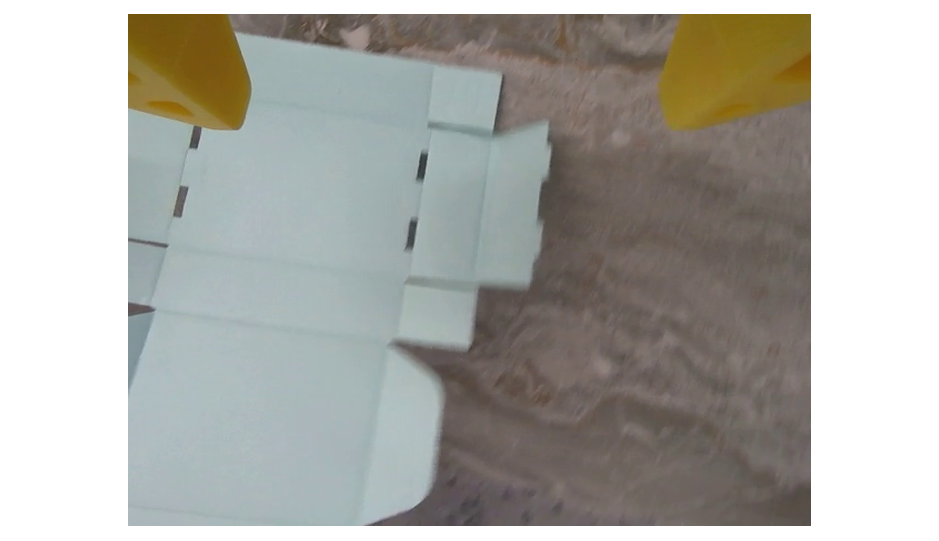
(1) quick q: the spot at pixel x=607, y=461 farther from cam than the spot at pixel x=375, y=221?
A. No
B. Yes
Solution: B
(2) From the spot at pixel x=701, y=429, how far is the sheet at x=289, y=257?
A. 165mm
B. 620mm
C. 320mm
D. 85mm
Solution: C
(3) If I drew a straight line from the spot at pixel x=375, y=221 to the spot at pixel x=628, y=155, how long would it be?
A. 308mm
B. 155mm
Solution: B
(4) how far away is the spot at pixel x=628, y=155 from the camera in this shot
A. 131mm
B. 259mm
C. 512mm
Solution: B
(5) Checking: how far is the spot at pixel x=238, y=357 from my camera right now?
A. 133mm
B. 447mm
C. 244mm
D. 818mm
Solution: C
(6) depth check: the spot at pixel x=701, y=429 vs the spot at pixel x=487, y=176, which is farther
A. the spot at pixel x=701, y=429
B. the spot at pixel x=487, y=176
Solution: A
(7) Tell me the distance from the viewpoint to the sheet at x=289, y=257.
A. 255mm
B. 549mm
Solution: A
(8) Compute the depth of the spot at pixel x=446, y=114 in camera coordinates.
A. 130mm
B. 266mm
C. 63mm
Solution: B
